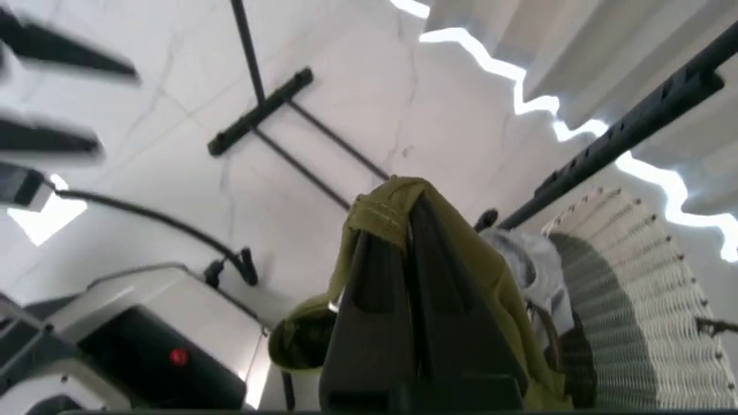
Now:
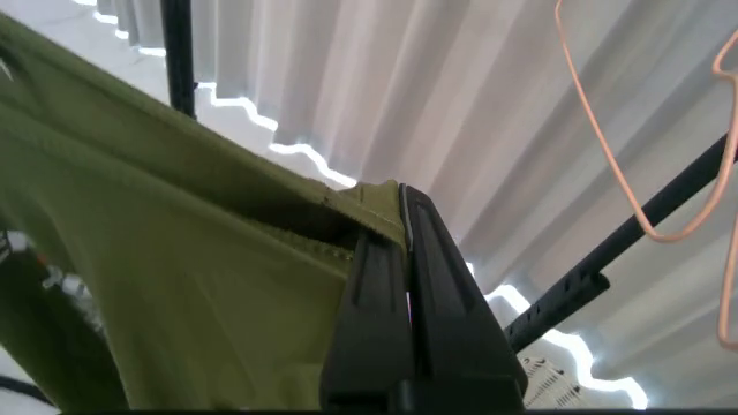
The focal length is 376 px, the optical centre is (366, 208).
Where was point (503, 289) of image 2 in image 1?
[590, 124]
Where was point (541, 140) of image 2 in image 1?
out of view
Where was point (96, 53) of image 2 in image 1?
out of view
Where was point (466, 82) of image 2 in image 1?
out of view
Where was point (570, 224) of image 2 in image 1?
[693, 35]
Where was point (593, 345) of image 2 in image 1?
[691, 180]
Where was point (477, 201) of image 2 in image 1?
[572, 16]
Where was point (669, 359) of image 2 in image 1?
out of view
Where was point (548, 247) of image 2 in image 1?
[656, 69]
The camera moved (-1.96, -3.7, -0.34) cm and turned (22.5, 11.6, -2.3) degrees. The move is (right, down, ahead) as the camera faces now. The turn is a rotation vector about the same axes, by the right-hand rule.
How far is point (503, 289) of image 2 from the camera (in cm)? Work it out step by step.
Match in image 1: (590, 124)
Lens distortion: small
With the camera's turn undone = (590, 124) rotated by (-22.5, -11.6, 2.3) degrees = (496, 282)
Shift in x = 496 - 503 = -7 px, too small to triangulate
Estimated depth ≈ 133.2 cm
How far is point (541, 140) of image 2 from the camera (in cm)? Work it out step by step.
Match in image 1: out of view, so can't triangulate
Estimated depth ≈ 101.8 cm
